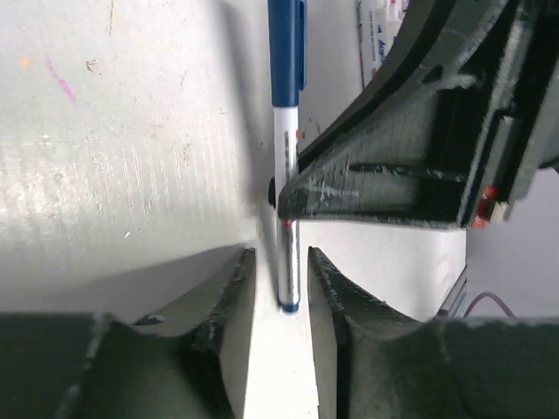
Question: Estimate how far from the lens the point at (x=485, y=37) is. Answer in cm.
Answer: 13.0 centimeters from the camera.

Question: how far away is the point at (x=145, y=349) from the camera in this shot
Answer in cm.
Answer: I'd say 4.2 centimeters.

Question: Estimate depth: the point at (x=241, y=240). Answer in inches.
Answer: 6.0 inches, roughly.

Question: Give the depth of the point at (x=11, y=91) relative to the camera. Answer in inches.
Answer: Roughly 3.3 inches from the viewpoint.

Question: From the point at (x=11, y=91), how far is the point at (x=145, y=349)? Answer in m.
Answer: About 0.080 meters.

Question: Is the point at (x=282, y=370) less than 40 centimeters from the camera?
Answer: Yep

